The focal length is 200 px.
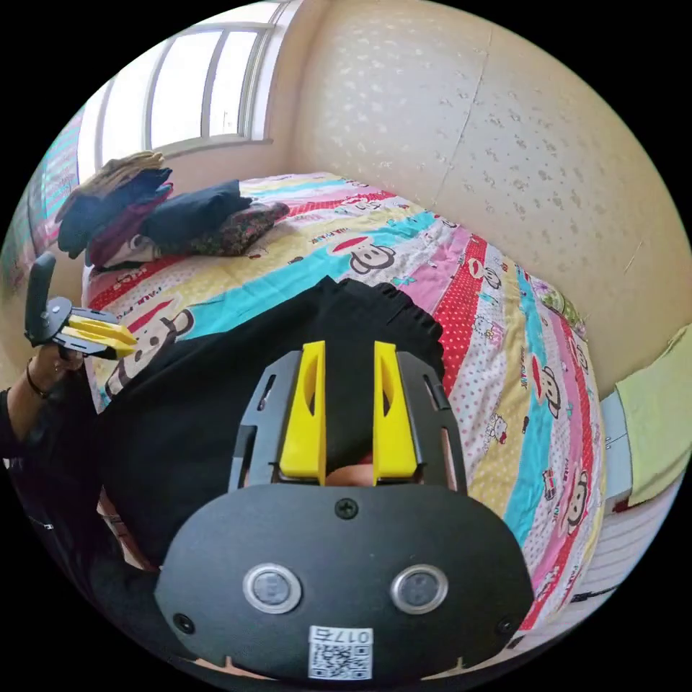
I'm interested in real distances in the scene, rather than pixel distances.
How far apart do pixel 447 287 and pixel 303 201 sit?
0.80 meters

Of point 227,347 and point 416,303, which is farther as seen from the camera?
point 416,303

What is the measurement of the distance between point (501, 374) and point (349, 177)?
6.037 feet

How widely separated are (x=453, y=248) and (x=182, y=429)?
121.6 cm

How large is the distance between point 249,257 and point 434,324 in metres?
0.49

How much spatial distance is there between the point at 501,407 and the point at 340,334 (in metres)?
0.40

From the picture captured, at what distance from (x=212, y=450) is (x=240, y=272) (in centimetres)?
40.8

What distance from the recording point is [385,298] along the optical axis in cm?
36.9

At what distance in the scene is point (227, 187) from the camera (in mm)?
411

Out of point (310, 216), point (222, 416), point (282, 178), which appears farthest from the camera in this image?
point (282, 178)

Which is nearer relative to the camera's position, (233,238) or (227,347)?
(227,347)

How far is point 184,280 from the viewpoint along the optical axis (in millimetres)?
388

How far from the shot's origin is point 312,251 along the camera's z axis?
21.42 inches

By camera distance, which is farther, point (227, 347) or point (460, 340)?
point (460, 340)

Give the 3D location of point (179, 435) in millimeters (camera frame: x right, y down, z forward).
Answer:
(-229, 113, 206)

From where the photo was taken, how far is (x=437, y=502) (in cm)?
4.4

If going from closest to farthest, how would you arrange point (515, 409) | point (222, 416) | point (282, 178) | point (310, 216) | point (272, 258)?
point (222, 416)
point (515, 409)
point (272, 258)
point (310, 216)
point (282, 178)

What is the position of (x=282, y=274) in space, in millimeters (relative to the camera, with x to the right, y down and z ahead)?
(-158, -194, 467)

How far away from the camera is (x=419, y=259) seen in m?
0.68

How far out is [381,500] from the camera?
46 mm

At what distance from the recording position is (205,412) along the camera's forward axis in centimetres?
23.5

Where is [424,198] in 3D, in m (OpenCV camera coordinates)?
(0.583, -1.135, 1.173)

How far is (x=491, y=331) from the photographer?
0.51 meters
